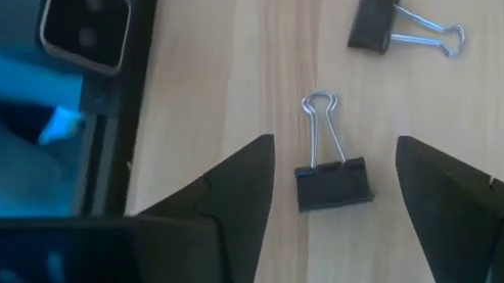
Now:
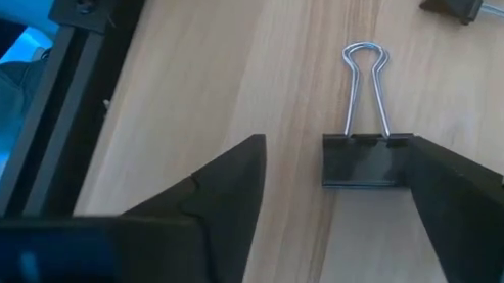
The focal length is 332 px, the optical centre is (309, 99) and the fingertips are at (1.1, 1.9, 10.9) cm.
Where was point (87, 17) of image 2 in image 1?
[104, 107]
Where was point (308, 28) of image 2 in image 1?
[268, 84]
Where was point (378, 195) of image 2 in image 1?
[342, 213]
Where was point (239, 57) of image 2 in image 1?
[220, 115]
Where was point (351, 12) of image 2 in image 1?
[298, 64]
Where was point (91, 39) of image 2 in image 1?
[110, 122]
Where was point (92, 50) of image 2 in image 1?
[112, 130]
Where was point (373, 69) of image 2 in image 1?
[327, 112]
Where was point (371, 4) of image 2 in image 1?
[311, 54]
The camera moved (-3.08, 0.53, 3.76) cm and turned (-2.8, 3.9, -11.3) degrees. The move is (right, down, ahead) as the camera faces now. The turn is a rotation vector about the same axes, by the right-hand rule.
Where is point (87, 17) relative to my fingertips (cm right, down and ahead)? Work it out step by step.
In image 1: (104, 107)
Lens distortion: small
Corrected for the turn = (104, 107) rotated by (2.8, -3.9, 11.3) degrees = (75, 46)
Shift in y = 46 - 17 = 29 px
Pixels from centre = 46 - 99 = -53 px
Depth = (focal length * move down - pixels from centre * move ahead) / shift = (332 * 0.53 - (-53) * 3.76) / 29 = (175.96 - (-199.28)) / 29 = 375.24 / 29 = 12.9 cm
Right of the camera = (x - centre x) * depth / focal length = (87 - 309) * 12.9 / 332 = -8.6 cm
Down from the camera = (y - centre y) * depth / focal length = (17 - 99) * 12.9 / 332 = -3.2 cm
From the fingertips = (right, down, depth) - fingertips = (-8.6, -3.2, 12.9) - (1.1, 1.9, 10.9) = (-9.7, -5.1, 2.0) cm
Between the fingers? no
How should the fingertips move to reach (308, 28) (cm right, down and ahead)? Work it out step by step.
In image 1: (268, 84)
Lens distortion: small
Corrected for the turn = (268, 84) rotated by (2.8, -3.9, 11.3) degrees = (250, 57)
Shift in x = 250 - 308 = -58 px
Pixels from centre = 250 - 309 = -59 px
Depth = (focal length * move right - pixels from centre * move ahead) / shift = (332 * (-3.08) - (-59) * 3.76) / (-58) = (-1022.56 - (-221.84)) / (-58) = -800.72 / (-58) = 13.8 cm
Right of the camera = (x - centre x) * depth / focal length = (308 - 309) * 13.8 / 332 = 0.0 cm
Down from the camera = (y - centre y) * depth / focal length = (28 - 99) * 13.8 / 332 = -3.0 cm
From the fingertips = (right, down, depth) - fingertips = (0.0, -3.0, 13.8) - (1.1, 1.9, 10.9) = (-1.1, -4.9, 2.9) cm
Between the fingers? no
